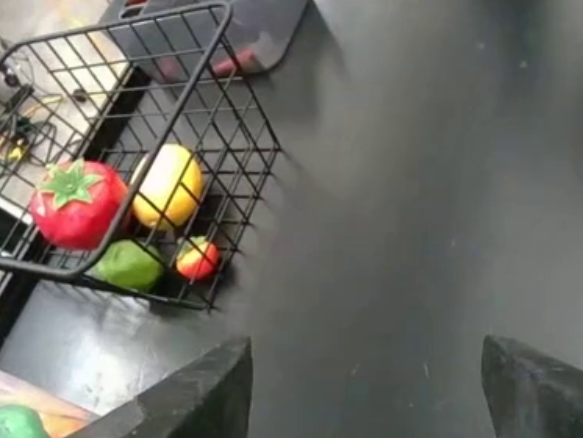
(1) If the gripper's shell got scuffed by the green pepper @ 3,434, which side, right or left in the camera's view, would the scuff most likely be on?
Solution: left
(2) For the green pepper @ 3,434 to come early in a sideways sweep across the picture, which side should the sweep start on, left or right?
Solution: left
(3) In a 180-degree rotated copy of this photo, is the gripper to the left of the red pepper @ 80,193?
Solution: yes
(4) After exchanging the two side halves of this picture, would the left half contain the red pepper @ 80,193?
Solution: no
